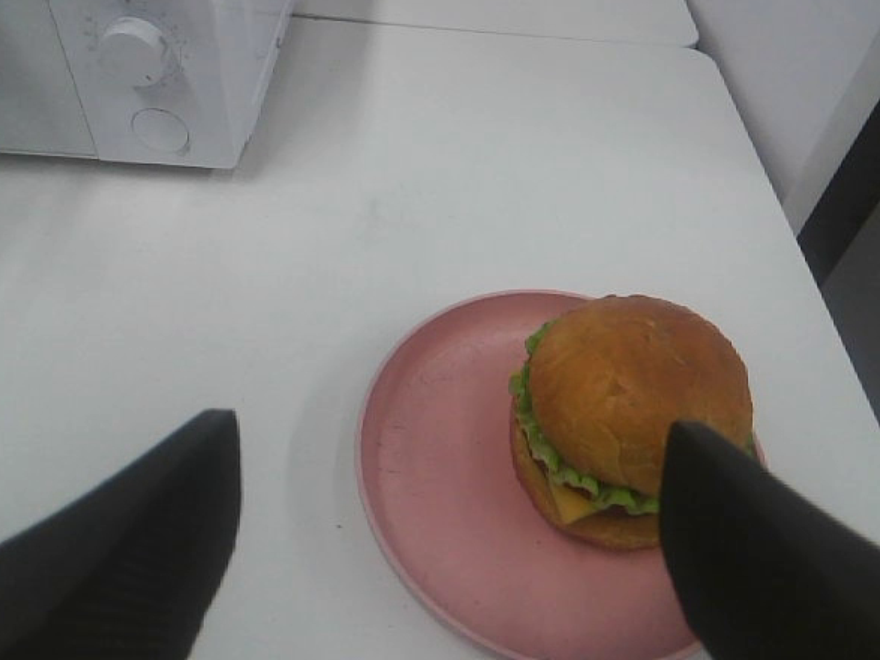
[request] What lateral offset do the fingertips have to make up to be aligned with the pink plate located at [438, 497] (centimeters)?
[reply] 1.1 centimetres left, roughly.
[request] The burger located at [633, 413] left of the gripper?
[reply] No.
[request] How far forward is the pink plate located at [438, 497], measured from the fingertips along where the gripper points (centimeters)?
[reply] Around 19.9 centimetres forward.
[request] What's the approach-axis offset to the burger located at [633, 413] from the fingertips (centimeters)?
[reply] About 15.5 centimetres along the axis.
